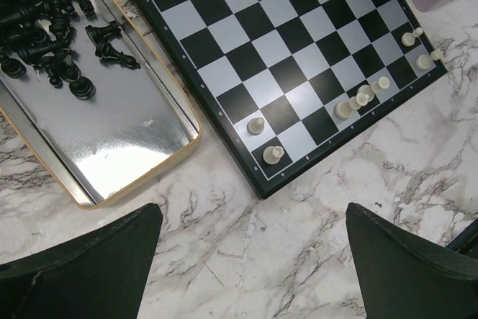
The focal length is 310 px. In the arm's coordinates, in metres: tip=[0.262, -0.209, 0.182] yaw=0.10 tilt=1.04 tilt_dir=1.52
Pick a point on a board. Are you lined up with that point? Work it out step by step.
Board: pixel (276, 55)
Going straight down, the gripper lands at: (218, 214)
Error right in the picture ≈ 0.055 m
Error up in the picture ≈ 0.163 m
Picture right, in the arm's axes = (cos(yaw), sin(yaw)) = (cos(0.10), sin(0.10)) = (0.995, 0.100)
Picture up, in the arm's axes = (-sin(yaw), cos(yaw)) = (-0.100, 0.995)
Move = error right × picture right + error up × picture up = 0.055 × (0.995, 0.100) + 0.163 × (-0.100, 0.995) = (0.038, 0.168) m
New position = tip + move = (0.262, -0.209) + (0.038, 0.168) = (0.300, -0.041) m
Distance to move = √(0.038² + 0.168²) = 0.172 m
Lined up (within 0.02 m)? 0.172 ≥ 0.02, so no
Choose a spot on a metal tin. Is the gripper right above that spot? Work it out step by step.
Metal tin: pixel (106, 140)
Going straight down, the gripper lands at: (218, 214)
Error right in the picture ≈ -0.104 m
Error up in the picture ≈ 0.069 m
Picture right, in the arm's axes = (cos(yaw), sin(yaw)) = (cos(0.10), sin(0.10)) = (0.995, 0.100)
Picture up, in the arm's axes = (-sin(yaw), cos(yaw)) = (-0.100, 0.995)
Move = error right × picture right + error up × picture up = -0.104 × (0.995, 0.100) + 0.069 × (-0.100, 0.995) = (-0.110, 0.058) m
New position = tip + move = (0.262, -0.209) + (-0.110, 0.058) = (0.152, -0.151) m
Distance to move = √((-0.110)² + 0.058²) = 0.124 m
Lined up (within 0.02 m)? 0.124 ≥ 0.02, so no
